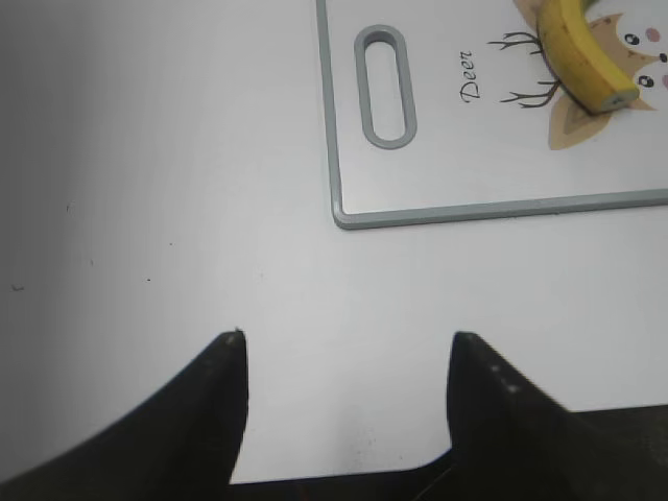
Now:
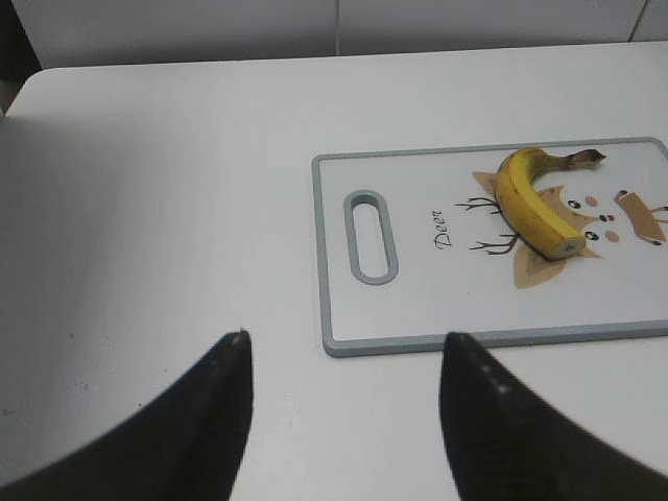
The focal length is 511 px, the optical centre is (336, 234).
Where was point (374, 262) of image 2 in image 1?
[389, 120]
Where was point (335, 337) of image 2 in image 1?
[345, 210]
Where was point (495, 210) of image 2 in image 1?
[535, 49]
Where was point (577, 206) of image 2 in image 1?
[635, 41]
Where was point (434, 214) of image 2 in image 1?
[463, 56]
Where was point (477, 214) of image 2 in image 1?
[513, 55]
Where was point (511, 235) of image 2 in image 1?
[552, 82]
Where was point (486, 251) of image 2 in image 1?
[520, 103]
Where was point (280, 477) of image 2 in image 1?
[292, 350]
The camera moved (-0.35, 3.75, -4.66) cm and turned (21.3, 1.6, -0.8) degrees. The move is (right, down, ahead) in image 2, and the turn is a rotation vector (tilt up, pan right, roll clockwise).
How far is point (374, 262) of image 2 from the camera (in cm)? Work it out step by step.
Same point in image 1: (389, 120)
Lens distortion: small
With the camera's turn undone = (389, 120) rotated by (-21.3, -1.6, 0.8) degrees = (374, 313)
Shift in y = 313 - 262 = 51 px
Pixels from centre = 313 - 234 = 79 px
Depth = (focal length * move down - pixels from centre * move ahead) / shift = (511 * 3.75 - 79 * (-4.66)) / 51 = (1916.25 - (-368.14)) / 51 = 2284.39 / 51 = 44.8 cm
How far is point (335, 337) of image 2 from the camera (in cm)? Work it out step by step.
Same point in image 1: (345, 210)
Lens distortion: small
With the camera's turn undone = (345, 210) rotated by (-21.3, -1.6, 0.8) degrees = (330, 406)
Shift in y = 406 - 337 = 69 px
Pixels from centre = 406 - 234 = 172 px
Depth = (focal length * move down - pixels from centre * move ahead) / shift = (511 * 3.75 - 172 * (-4.66)) / 69 = (1916.25 - (-801.52)) / 69 = 2717.77 / 69 = 39.4 cm
